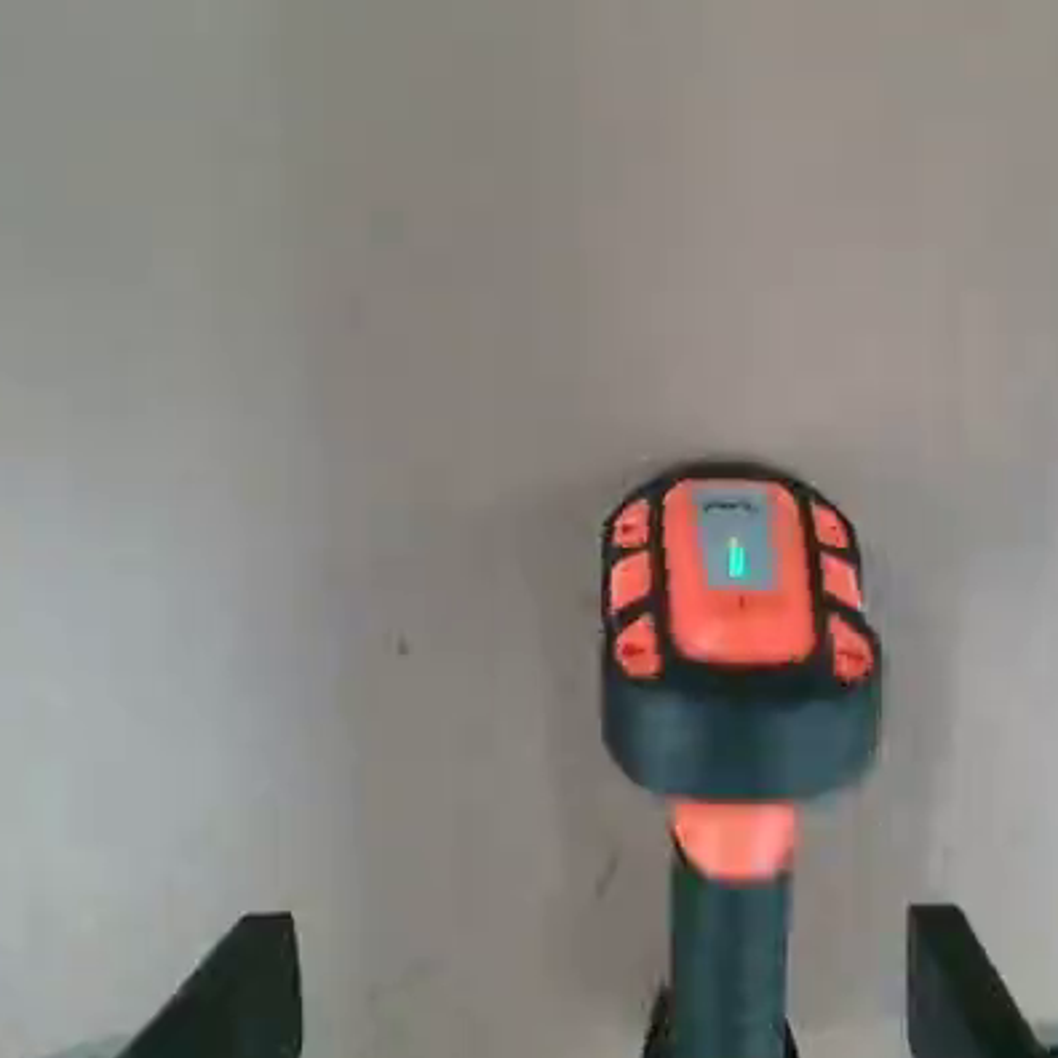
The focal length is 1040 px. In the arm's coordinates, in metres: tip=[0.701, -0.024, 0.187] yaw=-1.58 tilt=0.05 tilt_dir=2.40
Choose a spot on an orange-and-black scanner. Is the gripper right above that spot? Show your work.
Orange-and-black scanner: at (738, 655)
Going straight down, the gripper lands at: (646, 724)
Offset right in the picture ≈ 0.022 m
Offset up in the picture ≈ 0.016 m
Picture right, in the arm's axes = (cos(yaw), sin(yaw)) = (cos(-1.58), sin(-1.58)) = (-0.009, -1.000)
Picture up, in the arm's axes = (-sin(yaw), cos(yaw)) = (1.000, -0.009)
Move = offset right * picture right + offset up * picture up = 0.022 * (-0.009, -1.000) + 0.016 * (1.000, -0.009) = (0.016, -0.022) m
Target = tip + move = (0.701, -0.024) + (0.016, -0.022) = (0.717, -0.046) m
Length of the move = sqrt(0.016^2 + (-0.022)^2) = 0.027 m
Lined up (within 0.02 m)? 0.027 >= 0.02, so no
